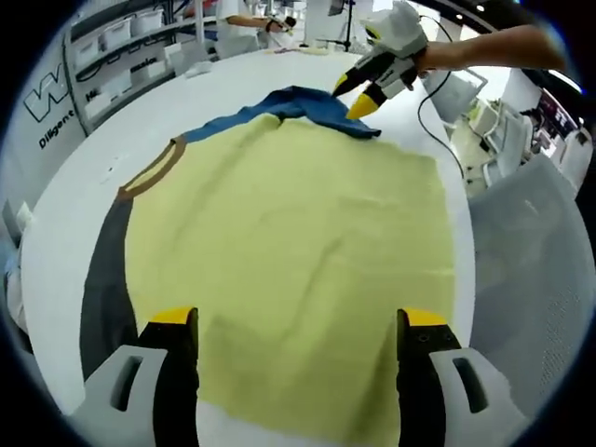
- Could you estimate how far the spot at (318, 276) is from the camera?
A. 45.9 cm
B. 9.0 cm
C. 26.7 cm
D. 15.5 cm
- D. 15.5 cm
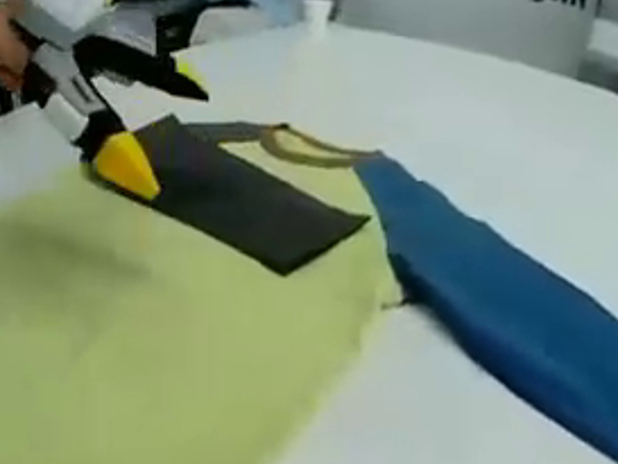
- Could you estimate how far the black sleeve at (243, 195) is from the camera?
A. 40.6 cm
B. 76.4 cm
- A. 40.6 cm
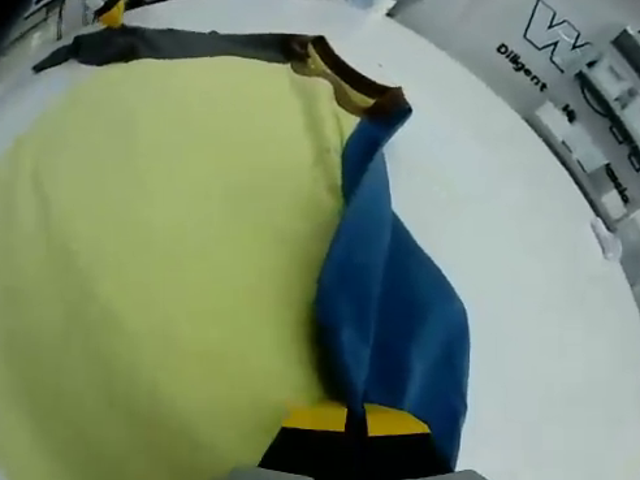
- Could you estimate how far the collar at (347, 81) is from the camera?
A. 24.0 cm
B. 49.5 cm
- A. 24.0 cm
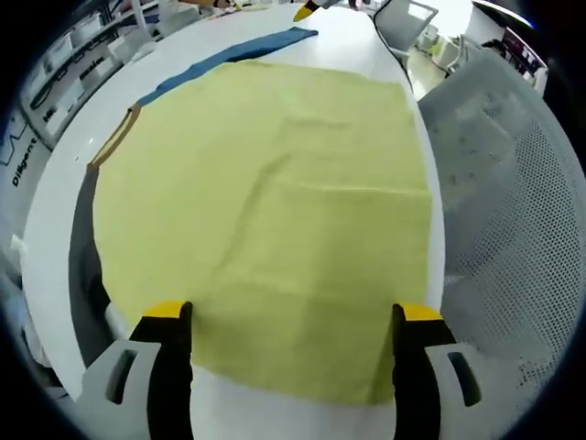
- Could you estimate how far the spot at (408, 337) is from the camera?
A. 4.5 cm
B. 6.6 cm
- B. 6.6 cm
